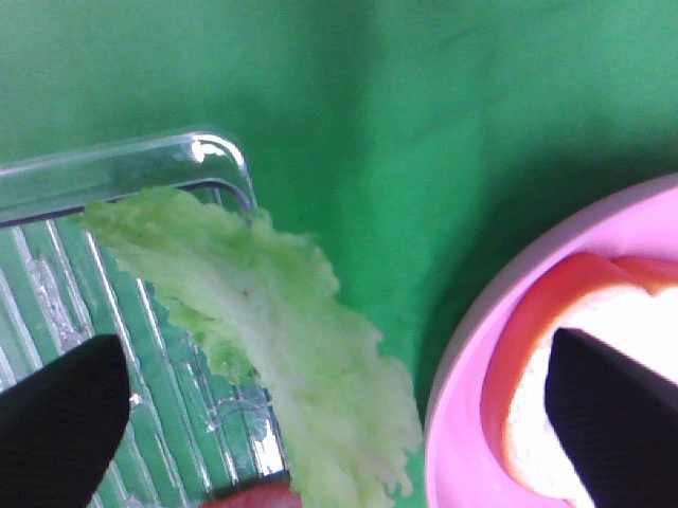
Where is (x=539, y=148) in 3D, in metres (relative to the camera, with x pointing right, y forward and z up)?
(0.071, 0.184, 0.029)

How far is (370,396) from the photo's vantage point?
106 mm

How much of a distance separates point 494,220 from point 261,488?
14.0cm

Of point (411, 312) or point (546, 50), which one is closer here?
point (546, 50)

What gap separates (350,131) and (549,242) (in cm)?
7.4

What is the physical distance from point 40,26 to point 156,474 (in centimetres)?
16.6

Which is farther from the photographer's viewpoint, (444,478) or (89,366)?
(444,478)

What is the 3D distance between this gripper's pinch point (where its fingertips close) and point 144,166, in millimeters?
68

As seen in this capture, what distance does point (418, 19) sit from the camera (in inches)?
6.60

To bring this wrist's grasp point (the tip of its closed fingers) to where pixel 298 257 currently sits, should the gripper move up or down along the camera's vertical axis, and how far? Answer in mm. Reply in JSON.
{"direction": "up", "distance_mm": 26}

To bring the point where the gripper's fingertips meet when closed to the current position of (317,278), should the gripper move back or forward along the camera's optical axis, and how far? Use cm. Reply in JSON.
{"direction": "back", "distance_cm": 1.9}

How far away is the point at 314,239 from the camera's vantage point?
18.6 cm

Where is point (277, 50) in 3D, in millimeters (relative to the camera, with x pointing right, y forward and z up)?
(-19, 166, 57)

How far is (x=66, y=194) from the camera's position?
130 millimetres

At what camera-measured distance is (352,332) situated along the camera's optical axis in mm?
101

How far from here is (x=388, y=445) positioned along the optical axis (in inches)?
4.22

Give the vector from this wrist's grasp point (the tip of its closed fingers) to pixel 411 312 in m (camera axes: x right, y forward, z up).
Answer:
(0.028, 0.077, 0.001)

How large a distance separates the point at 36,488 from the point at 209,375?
11.2 centimetres

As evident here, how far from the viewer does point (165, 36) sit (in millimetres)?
162

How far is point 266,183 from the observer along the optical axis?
178 millimetres

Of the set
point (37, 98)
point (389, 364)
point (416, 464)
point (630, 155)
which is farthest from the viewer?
point (416, 464)

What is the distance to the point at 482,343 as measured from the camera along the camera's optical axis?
19.4 centimetres

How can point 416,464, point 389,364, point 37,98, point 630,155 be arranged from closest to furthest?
point 389,364
point 37,98
point 630,155
point 416,464

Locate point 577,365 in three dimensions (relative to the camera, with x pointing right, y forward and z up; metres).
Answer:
(0.049, 0.108, -0.028)

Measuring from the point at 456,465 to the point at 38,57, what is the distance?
0.204 metres

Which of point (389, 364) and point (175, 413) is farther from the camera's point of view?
point (175, 413)

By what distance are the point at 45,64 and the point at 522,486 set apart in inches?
8.76
